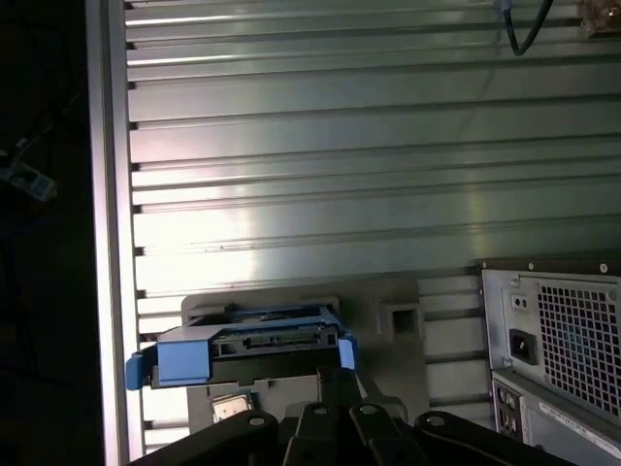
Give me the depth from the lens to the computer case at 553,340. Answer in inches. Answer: About 10.9 inches
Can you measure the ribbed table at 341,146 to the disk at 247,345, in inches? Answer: About 8.9 inches
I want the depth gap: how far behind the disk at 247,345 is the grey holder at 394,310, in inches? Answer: About 4.4 inches
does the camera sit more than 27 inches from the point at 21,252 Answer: Yes
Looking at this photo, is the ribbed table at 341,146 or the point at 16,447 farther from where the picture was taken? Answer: The point at 16,447
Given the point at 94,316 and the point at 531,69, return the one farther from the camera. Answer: The point at 94,316
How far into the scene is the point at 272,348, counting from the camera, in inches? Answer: About 7.9 inches
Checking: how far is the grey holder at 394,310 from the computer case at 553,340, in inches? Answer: About 4.6 inches
